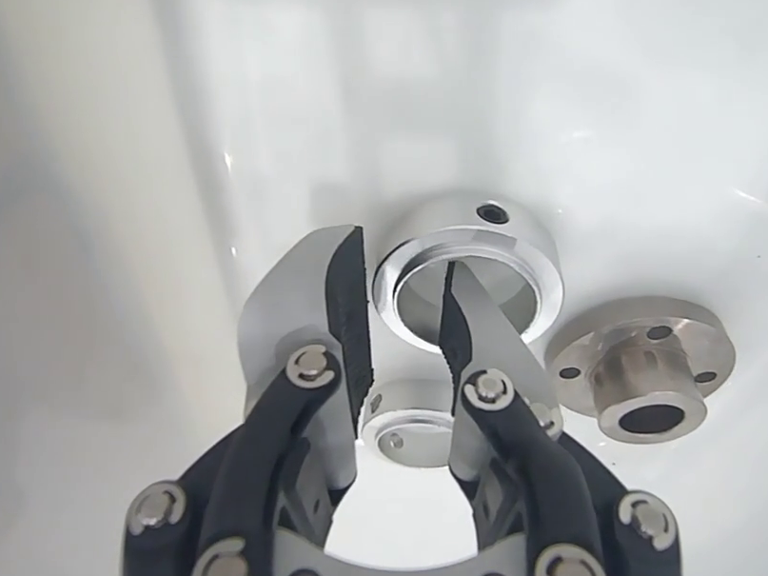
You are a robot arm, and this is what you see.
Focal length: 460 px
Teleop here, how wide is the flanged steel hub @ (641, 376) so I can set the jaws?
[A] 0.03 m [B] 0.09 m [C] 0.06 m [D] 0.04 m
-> D
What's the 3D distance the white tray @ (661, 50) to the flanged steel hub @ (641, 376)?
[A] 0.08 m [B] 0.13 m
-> A
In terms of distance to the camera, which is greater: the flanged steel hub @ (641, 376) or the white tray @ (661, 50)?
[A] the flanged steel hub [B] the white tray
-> A
